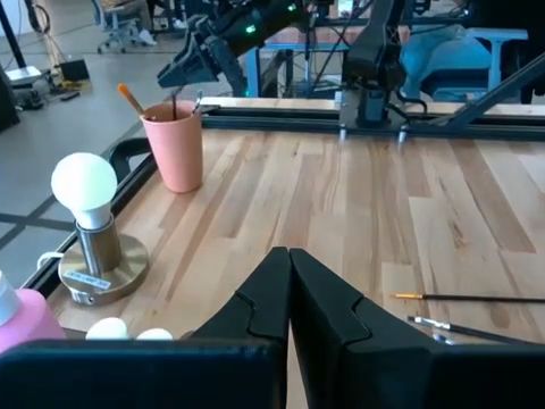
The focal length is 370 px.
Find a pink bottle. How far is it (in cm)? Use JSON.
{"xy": [6, 316], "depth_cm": 20.2}
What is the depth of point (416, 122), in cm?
68.4
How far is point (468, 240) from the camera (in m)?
0.449
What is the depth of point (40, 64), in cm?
400.0
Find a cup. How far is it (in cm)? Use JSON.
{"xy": [175, 135], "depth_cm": 50.4}
